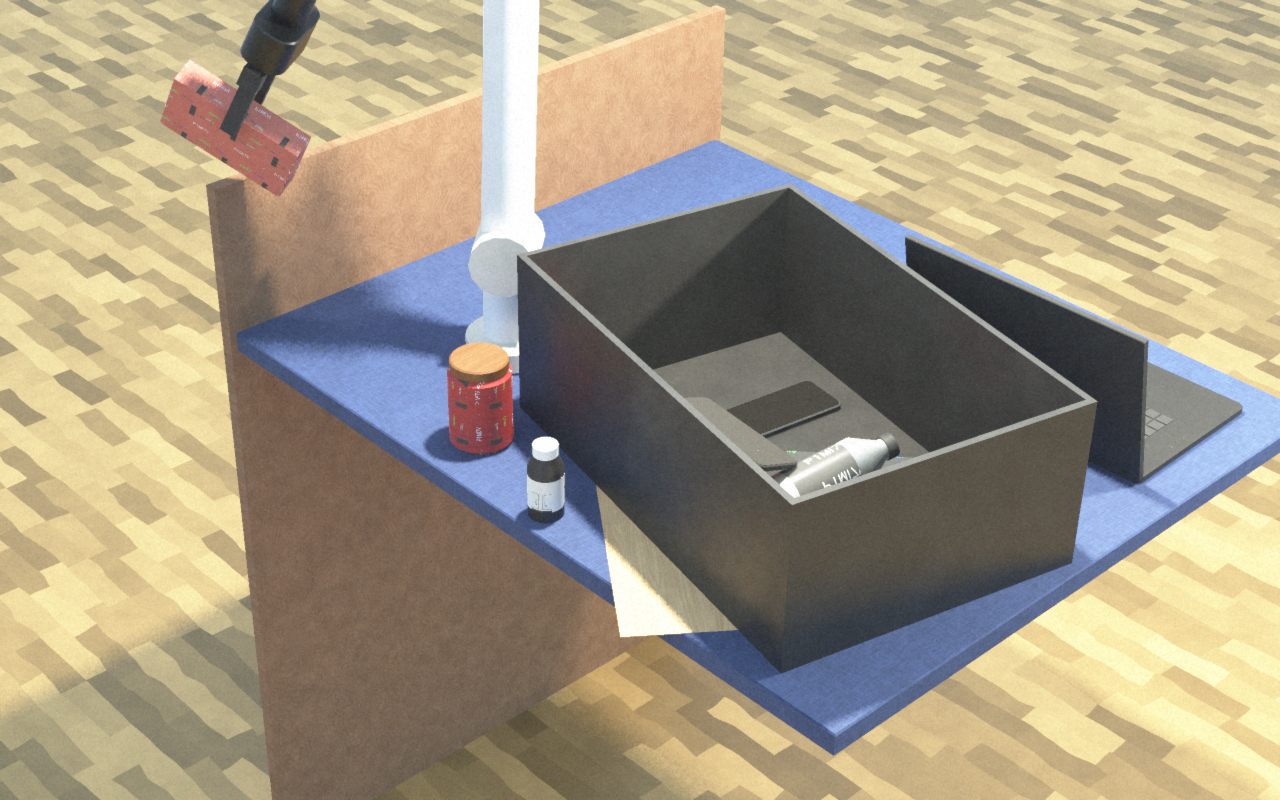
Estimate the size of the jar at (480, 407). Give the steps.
Real size: about 13.6 cm
Endpoints: (479, 343), (481, 454)
Size in the image = sqrt((481 - 479)^2 + (454 - 343)^2) = 111 px
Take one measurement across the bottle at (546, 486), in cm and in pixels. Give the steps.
Real size: about 10.4 cm
Endpoints: (546, 437), (546, 522)
Size in the image = 522 - 437 = 85 px
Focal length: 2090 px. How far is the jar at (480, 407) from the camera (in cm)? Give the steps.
Distance from the camera = focal length * real size / size in the image = 2090 * 13.6 / 111 = 256.1 cm
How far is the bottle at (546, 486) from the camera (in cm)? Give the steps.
Distance from the camera = focal length * real size / size in the image = 2090 * 10.4 / 85 = 255.7 cm
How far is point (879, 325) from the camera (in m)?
2.603
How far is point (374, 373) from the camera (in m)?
2.722
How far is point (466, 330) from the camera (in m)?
2.756
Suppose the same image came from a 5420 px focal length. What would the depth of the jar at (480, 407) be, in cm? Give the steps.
Distance from the camera = focal length * real size / size in the image = 5420 * 13.6 / 111 = 664.1 cm
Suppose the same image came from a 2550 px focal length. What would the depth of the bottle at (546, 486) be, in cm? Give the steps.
Distance from the camera = focal length * real size / size in the image = 2550 * 10.4 / 85 = 312.0 cm
